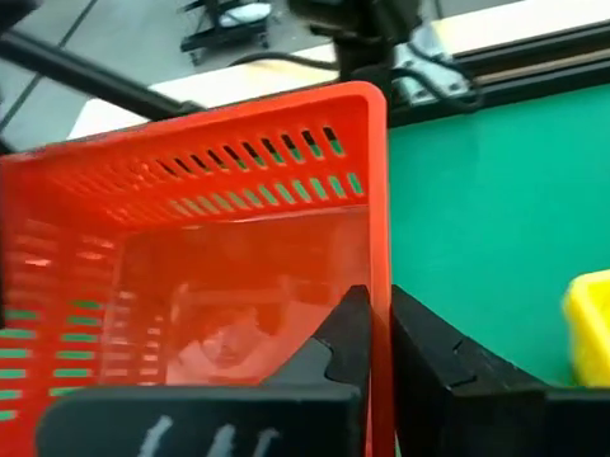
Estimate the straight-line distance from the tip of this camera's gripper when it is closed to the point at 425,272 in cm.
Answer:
19.3

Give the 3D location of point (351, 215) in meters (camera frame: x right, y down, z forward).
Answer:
(0.020, -0.006, 0.171)

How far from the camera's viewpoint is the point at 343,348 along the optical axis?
68mm

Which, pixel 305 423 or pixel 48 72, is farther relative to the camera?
pixel 48 72

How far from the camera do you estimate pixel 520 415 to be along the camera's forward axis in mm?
37

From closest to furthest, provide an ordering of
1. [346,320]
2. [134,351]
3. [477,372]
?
[477,372] < [346,320] < [134,351]

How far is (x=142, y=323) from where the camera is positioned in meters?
0.189

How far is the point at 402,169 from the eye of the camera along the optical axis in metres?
0.361

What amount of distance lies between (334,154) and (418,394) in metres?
0.095

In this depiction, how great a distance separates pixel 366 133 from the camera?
0.134 metres

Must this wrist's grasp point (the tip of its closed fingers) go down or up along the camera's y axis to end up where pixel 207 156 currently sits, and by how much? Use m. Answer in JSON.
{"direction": "up", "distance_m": 0.045}

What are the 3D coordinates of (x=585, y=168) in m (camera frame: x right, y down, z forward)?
(0.225, -0.048, 0.311)

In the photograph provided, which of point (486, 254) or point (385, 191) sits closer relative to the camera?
point (385, 191)

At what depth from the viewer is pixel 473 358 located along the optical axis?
0.063 metres

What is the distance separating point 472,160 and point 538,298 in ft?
0.460

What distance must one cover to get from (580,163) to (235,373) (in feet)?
1.026

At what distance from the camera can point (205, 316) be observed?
0.591 feet

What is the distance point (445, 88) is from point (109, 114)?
0.442m

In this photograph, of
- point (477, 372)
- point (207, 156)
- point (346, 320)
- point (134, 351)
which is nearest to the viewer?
point (477, 372)

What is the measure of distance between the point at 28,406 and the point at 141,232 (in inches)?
3.27

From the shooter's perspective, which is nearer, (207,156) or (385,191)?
(385,191)

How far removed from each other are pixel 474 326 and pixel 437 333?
0.671 ft

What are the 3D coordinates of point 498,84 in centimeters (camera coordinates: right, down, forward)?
(18.8, -13.9, 38.2)

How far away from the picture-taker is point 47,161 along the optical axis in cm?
16.3

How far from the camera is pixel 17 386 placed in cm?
16.4

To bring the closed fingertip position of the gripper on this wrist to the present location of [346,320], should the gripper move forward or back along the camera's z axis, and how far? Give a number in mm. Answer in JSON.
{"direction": "back", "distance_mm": 28}

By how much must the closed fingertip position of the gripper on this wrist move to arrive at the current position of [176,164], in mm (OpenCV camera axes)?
(-66, -43, 50)
